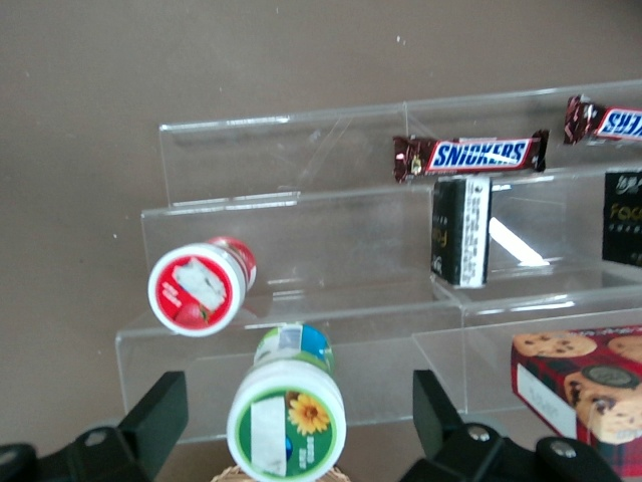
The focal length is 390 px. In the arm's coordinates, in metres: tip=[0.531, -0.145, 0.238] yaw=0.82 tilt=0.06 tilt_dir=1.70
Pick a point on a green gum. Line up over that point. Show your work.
Green gum: at (288, 412)
Going straight down, the gripper lands at: (308, 274)
Error right in the picture ≈ -0.007 m
Error up in the picture ≈ -0.025 m
Picture right, in the arm's axes = (cos(yaw), sin(yaw)) = (cos(0.82), sin(0.82)) = (0.682, 0.731)
Picture up, in the arm's axes = (-sin(yaw), cos(yaw)) = (-0.731, 0.682)
Move = error right × picture right + error up × picture up = -0.007 × (0.682, 0.731) + (-0.025) × (-0.731, 0.682) = (0.014, -0.022) m
New position = tip + move = (0.531, -0.145) + (0.014, -0.022) = (0.545, -0.167) m
Length of the move = √(0.014² + (-0.022)²) = 0.026 m
Lined up before the move (within 0.02 m)? 0.026 ≥ 0.02, so no
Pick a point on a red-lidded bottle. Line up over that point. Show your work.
Red-lidded bottle: at (199, 288)
Going straight down, the gripper lands at: (308, 274)
Error right in the picture ≈ -0.062 m
Error up in the picture ≈ 0.021 m (measured parallel to the ground, though from here the point appears below the landing spot)
Picture right, in the arm's axes = (cos(yaw), sin(yaw)) = (cos(0.82), sin(0.82)) = (0.682, 0.731)
Picture up, in the arm's axes = (-sin(yaw), cos(yaw)) = (-0.731, 0.682)
Move = error right × picture right + error up × picture up = -0.062 × (0.682, 0.731) + 0.021 × (-0.731, 0.682) = (-0.058, -0.031) m
New position = tip + move = (0.531, -0.145) + (-0.058, -0.031) = (0.473, -0.176) m
Length of the move = √((-0.058)² + (-0.031)²) = 0.066 m
Lined up before the move (within 0.02 m)? 0.066 ≥ 0.02, so no
